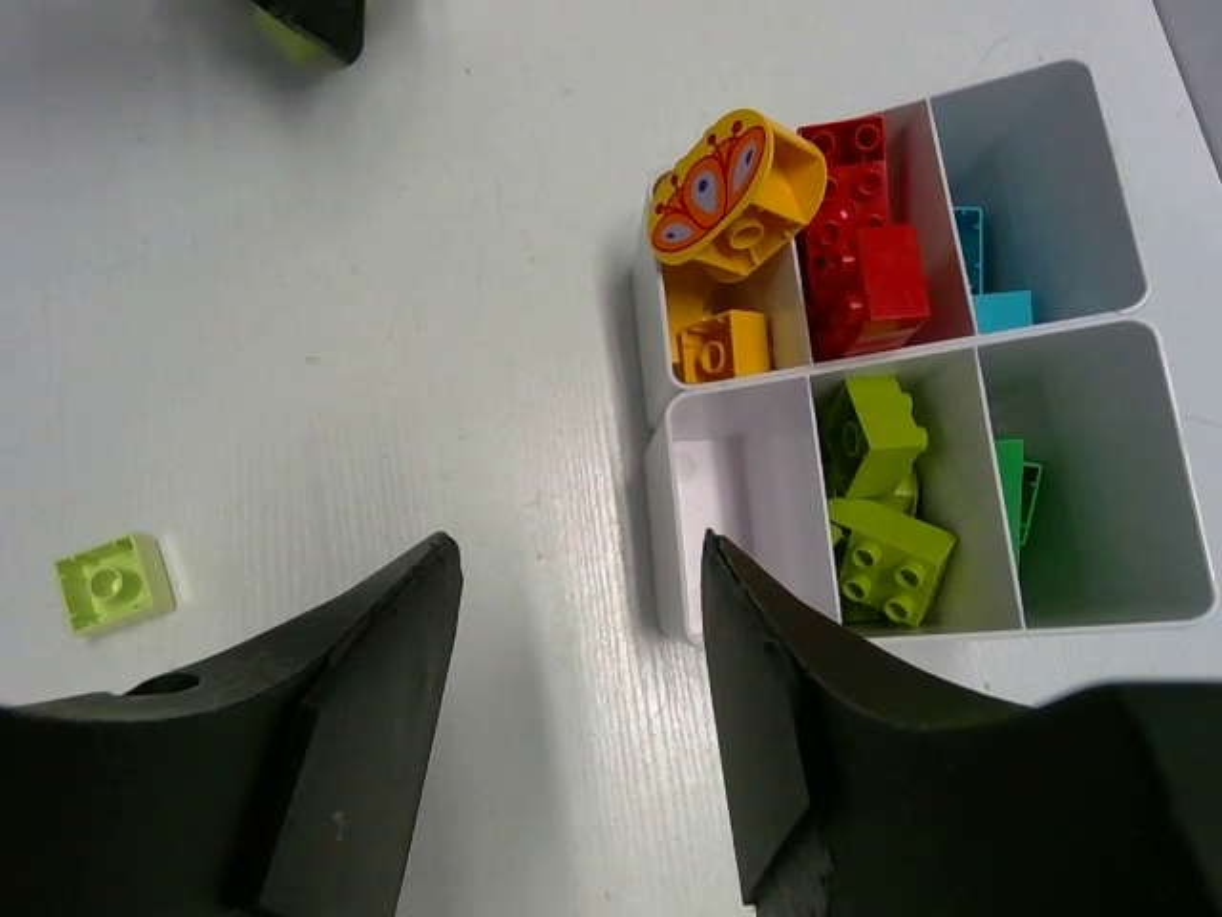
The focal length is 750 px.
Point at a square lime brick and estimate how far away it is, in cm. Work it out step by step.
Location: (111, 583)
Opposite edges: (101, 546), (127, 624)
Span in the image = sqrt((127 - 101)^2 + (624 - 546)^2) = 82 px
Physical span ≈ 3.4 cm
Depth = focal length * physical span / span in the image = 750 * 3.4 / 82 = 31.1 cm
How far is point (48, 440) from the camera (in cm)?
32.6
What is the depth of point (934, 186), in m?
0.267
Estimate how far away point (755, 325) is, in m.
0.298
